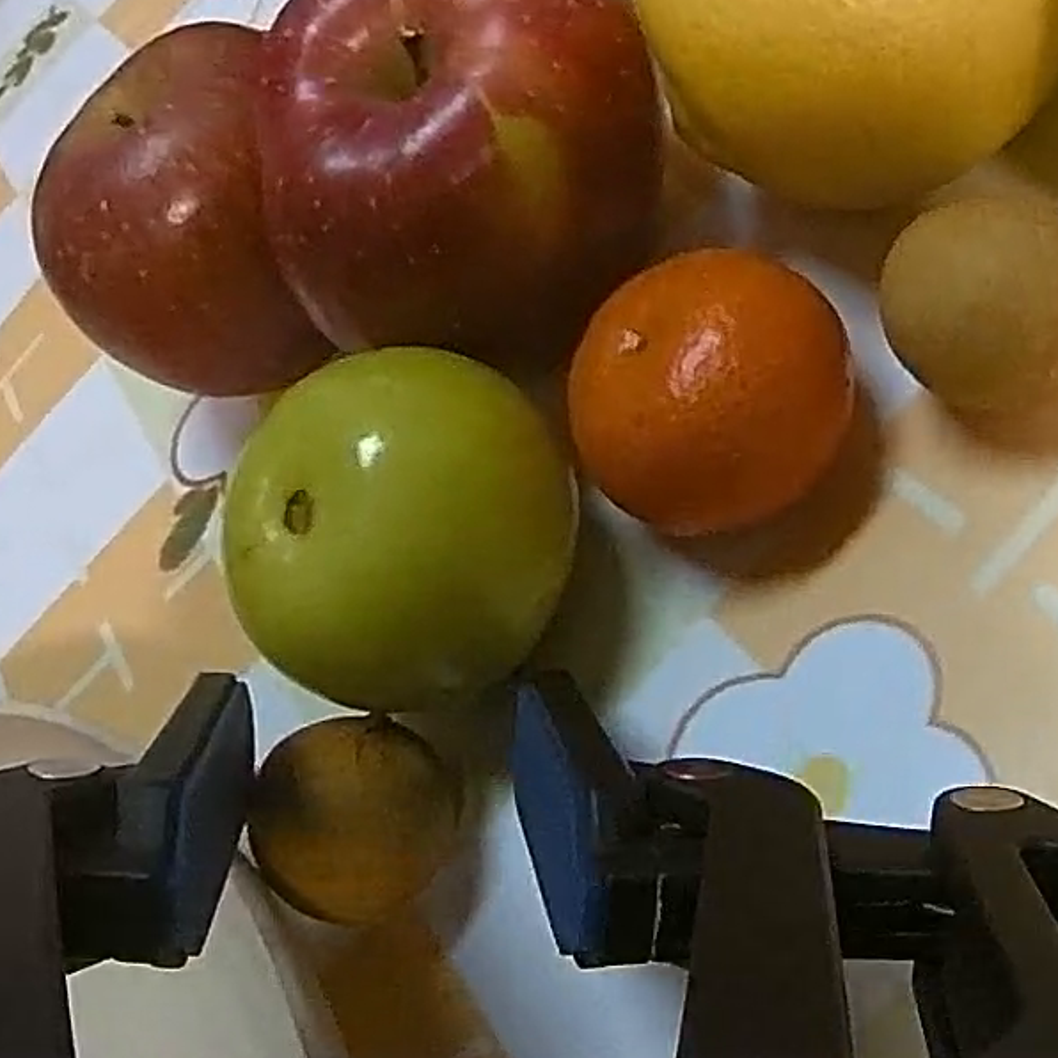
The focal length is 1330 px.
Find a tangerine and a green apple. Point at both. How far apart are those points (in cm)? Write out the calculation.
Tangerine: at (709, 377), depth ≈ 14.8 cm
Green apple: at (403, 497), depth ≈ 15.3 cm
Offset in the image plane ≈ 3.7 cm
Depth offset = 15.3 - 14.8 = 0.5 cm
Distance = √(offset in the image plane² + depth offset²) = √(3.7² + 0.5²) = 3.7 cm
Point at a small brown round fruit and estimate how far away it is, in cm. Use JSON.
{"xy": [994, 290], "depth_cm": 13.3}
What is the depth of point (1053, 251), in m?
0.130
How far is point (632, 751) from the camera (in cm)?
15.9
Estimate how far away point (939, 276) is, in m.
0.137
